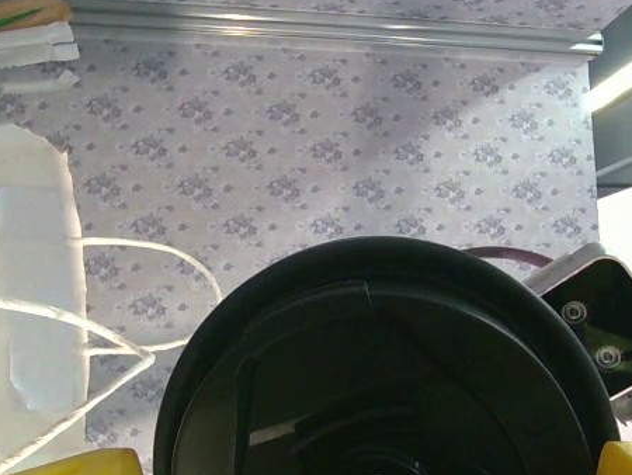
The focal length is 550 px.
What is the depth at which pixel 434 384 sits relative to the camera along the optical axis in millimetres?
94

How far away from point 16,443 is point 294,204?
1.954ft

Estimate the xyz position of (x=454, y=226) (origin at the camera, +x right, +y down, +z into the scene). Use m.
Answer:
(0.218, -0.016, 0.857)

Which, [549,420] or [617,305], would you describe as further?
[617,305]

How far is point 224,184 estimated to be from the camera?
0.834m

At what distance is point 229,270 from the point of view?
81.9 cm

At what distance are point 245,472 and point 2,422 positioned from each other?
0.221 metres

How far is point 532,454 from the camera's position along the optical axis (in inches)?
3.57

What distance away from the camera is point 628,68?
2398 mm

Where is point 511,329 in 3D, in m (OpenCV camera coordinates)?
(0.036, 0.017, 0.099)

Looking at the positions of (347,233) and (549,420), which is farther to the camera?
(347,233)

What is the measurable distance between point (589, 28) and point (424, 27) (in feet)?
0.885

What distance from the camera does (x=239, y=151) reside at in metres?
0.842

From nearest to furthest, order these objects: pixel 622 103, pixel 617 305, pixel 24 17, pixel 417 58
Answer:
pixel 617 305
pixel 24 17
pixel 417 58
pixel 622 103

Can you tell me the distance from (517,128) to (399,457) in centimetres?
88.1

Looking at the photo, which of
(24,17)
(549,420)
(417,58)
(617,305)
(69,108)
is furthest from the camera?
(417,58)

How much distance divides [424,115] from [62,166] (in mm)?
636

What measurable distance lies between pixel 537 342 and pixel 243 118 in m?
0.790

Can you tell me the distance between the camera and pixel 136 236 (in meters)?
0.813

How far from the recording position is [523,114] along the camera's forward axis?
2.919 feet

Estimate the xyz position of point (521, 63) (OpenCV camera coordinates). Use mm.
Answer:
(340, -287, 900)

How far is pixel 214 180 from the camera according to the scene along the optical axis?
0.834 metres

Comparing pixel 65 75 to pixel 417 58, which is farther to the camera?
pixel 417 58
